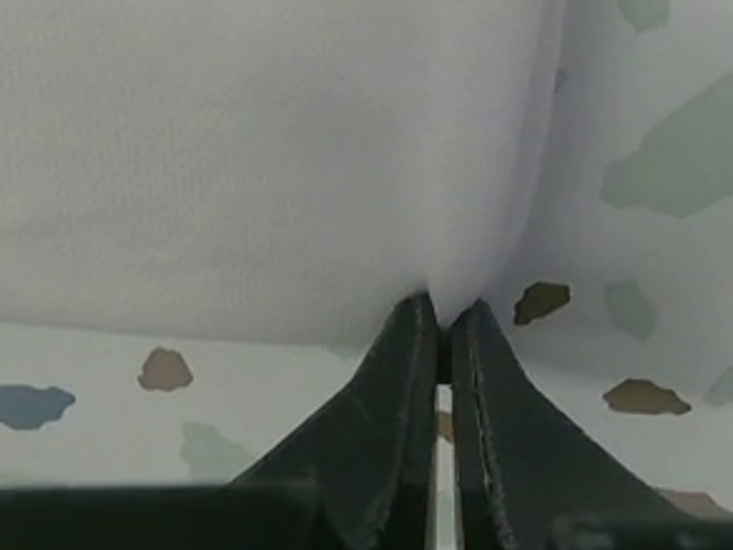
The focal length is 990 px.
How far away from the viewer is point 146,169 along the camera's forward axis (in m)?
0.141

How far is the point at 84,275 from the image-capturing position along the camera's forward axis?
154 mm

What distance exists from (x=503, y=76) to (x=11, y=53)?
0.214 feet

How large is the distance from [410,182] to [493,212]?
1.2 centimetres

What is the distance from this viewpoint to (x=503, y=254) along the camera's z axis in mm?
141

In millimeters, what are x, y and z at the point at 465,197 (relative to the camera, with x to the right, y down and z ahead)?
(14, -11, 135)

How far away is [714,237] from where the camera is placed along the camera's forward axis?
13.4cm

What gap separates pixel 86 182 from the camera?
0.471ft

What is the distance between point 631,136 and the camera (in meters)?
0.128

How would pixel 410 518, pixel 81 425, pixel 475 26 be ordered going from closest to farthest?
pixel 410 518 → pixel 475 26 → pixel 81 425

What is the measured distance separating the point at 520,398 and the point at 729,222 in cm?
4.9

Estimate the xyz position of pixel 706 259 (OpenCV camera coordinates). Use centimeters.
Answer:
(4.8, -0.2, 13.7)

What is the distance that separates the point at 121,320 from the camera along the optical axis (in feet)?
0.525

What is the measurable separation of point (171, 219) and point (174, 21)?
0.031 metres

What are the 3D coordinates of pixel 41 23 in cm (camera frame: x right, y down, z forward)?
(-4.2, -3.3, 13.0)

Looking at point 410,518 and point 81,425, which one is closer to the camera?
point 410,518

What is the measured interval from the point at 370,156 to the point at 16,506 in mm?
103

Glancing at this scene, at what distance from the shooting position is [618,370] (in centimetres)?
15.2

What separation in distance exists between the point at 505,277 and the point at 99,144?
6.1 cm

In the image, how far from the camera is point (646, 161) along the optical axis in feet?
0.425

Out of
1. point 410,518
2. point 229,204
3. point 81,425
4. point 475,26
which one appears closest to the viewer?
point 410,518
